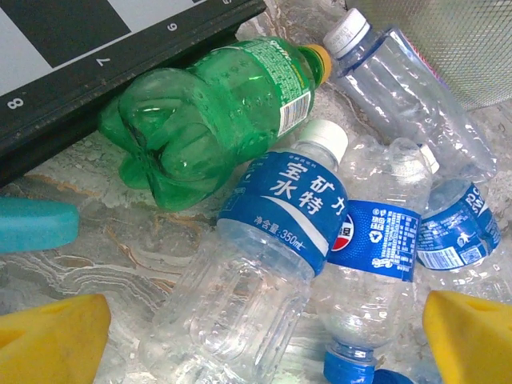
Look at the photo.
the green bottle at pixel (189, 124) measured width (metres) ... 0.053
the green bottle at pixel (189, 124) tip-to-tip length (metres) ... 0.117
